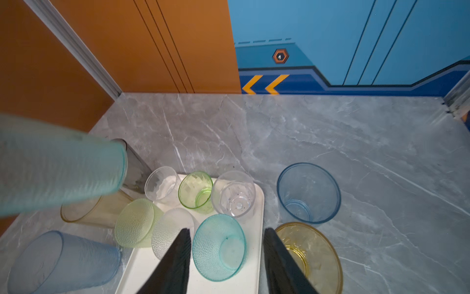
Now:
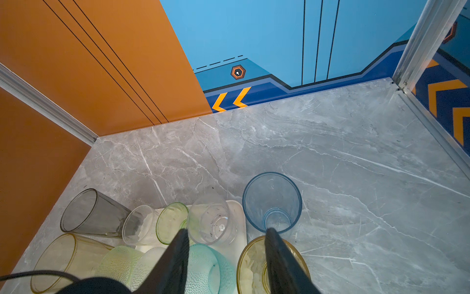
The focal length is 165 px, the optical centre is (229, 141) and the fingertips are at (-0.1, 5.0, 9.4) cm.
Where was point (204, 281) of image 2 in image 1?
[217, 250]
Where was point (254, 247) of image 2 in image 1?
[288, 229]
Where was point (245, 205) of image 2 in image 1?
[279, 189]
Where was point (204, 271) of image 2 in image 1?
[217, 241]
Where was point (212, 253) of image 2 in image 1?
[231, 226]
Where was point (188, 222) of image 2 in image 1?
[212, 192]
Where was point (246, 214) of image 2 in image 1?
[280, 197]
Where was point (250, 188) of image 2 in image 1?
[284, 174]
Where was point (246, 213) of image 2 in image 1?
[279, 197]
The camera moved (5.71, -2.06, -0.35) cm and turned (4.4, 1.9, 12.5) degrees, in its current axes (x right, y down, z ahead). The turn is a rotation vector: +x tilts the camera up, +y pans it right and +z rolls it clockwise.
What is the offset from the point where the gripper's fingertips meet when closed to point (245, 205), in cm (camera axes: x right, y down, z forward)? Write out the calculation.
Match in image 1: (279, 189)
Lens distortion: small
With the camera's turn undone = (279, 189) rotated by (-4.4, -1.9, -12.5) degrees = (285, 191)
Parallax in x = 285 - 245 = 40 px
Pixels from centre = 285 - 229 = 56 px
Depth = (focal length · move right - pixels from centre · move ahead) / parallax = (165 · 5.71 - 56 · (-0.35)) / 40 = (942.15 - (-19.6)) / 40 = 961.75 / 40 = 24.0 cm
Right of the camera ≈ 2.4 cm
Down from the camera ≈ 8.7 cm
From the fingertips = (right, down, depth) - fingertips = (2.4, 8.7, 24.0) - (-0.1, 5.0, 9.4) = (2.5, 3.7, 14.6) cm
Between the fingers? no
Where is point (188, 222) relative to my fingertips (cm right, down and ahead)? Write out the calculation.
Match in image 1: (212, 192)
Lens distortion: small
With the camera's turn undone = (212, 192) rotated by (-4.4, -1.9, -12.5) degrees = (219, 210)
Parallax in x = 219 - 188 = 31 px
Pixels from centre = 219 - 229 = -10 px
Depth = (focal length · move right - pixels from centre · move ahead) / parallax = (165 · 5.71 - (-10) · (-0.35)) / 31 = (942.15 - 3.5) / 31 = 938.65 / 31 = 30.3 cm
Right of the camera ≈ -7.4 cm
Down from the camera ≈ 13.9 cm
From the fingertips = (right, down, depth) - fingertips = (-7.4, 13.9, 30.3) - (-0.1, 5.0, 9.4) = (-7.3, 8.9, 20.9) cm
Between the fingers? no
